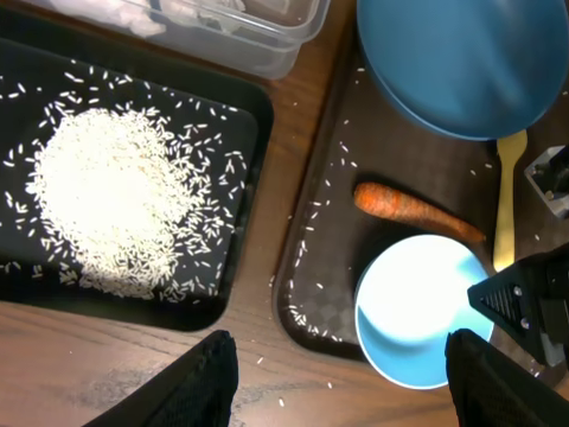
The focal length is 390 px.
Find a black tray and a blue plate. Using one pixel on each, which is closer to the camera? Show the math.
Black tray: pixel (29, 49), depth ≈ 28.7 cm
Blue plate: pixel (413, 306), depth ≈ 34.1 cm
Depths: 28.7 < 34.1
Closer to the camera: black tray
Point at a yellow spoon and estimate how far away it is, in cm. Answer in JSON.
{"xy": [507, 155], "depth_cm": 37.3}
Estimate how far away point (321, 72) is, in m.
0.34
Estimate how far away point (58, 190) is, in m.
0.29
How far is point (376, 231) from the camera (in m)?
0.34
